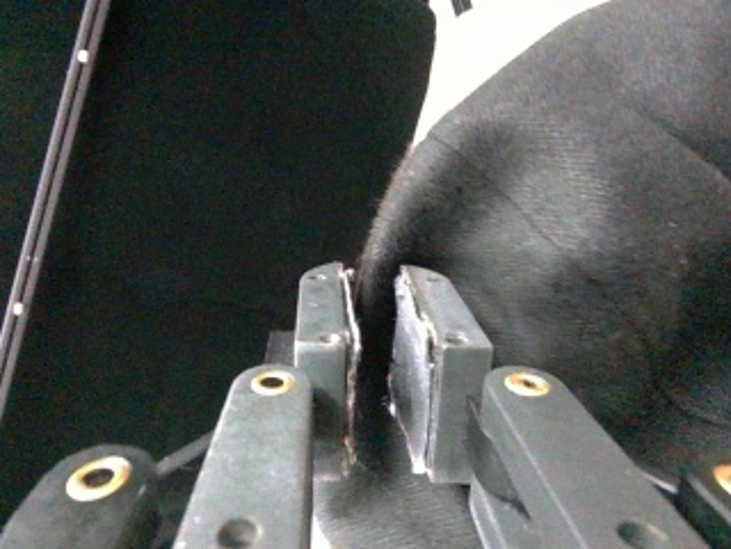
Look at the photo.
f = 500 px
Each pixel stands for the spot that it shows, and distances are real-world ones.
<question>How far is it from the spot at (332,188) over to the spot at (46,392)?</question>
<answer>Around 75.8 cm, point to point.</answer>
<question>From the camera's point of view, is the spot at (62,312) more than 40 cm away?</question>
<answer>Yep.</answer>
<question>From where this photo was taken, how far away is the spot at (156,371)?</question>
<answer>The spot at (156,371) sits about 107.8 cm away.</answer>
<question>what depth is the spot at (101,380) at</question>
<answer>Its depth is about 102.5 cm.</answer>
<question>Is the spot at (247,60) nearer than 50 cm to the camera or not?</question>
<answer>Nope.</answer>
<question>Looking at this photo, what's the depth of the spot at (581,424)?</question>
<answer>Roughly 6.8 cm from the viewpoint.</answer>
